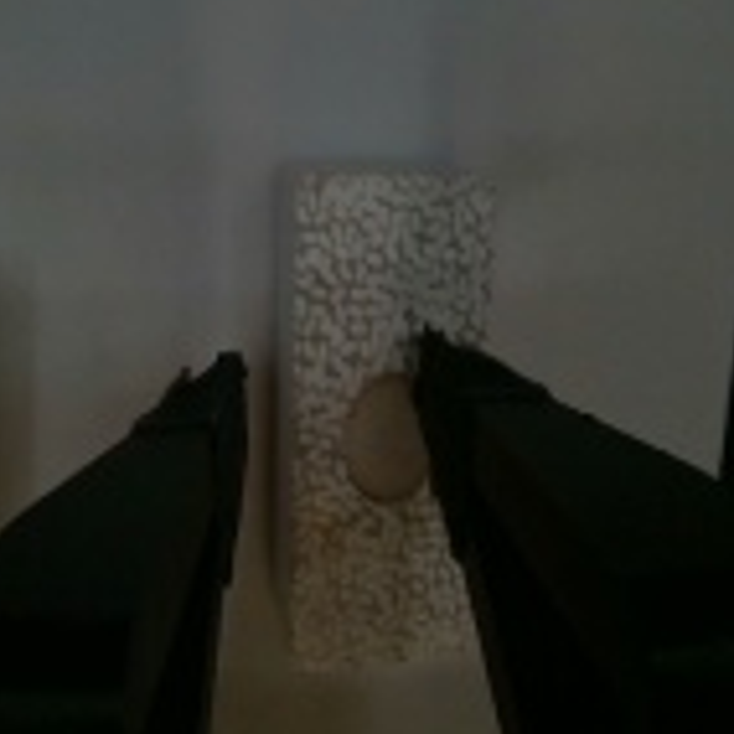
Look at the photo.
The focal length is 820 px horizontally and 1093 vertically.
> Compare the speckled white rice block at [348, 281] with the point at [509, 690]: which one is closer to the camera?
the point at [509, 690]
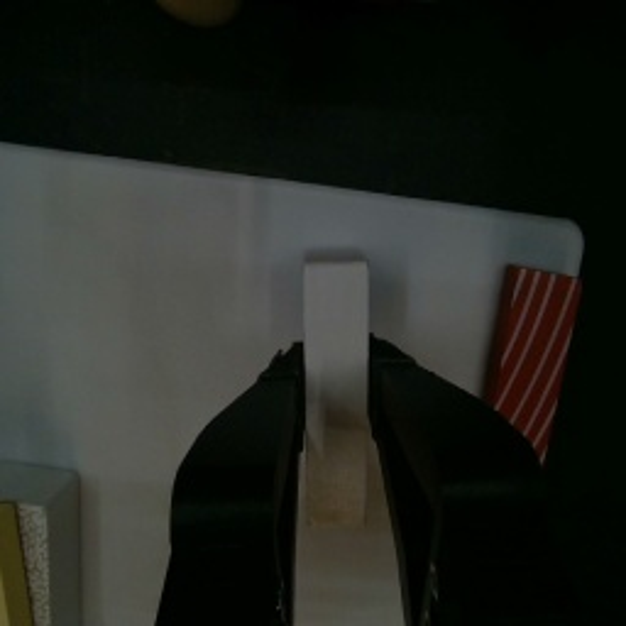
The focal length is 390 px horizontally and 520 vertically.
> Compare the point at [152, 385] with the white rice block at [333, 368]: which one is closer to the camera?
the white rice block at [333, 368]
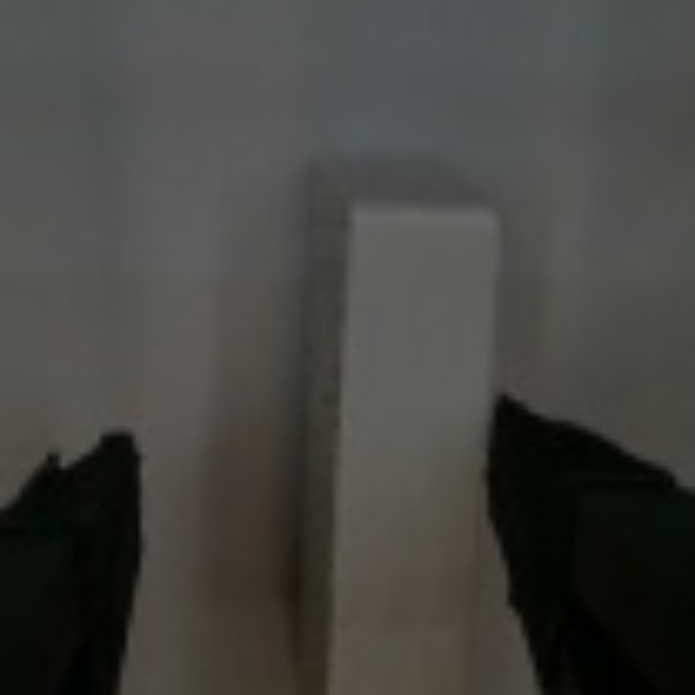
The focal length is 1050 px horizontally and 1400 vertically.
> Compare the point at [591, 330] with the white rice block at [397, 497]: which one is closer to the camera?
the white rice block at [397, 497]
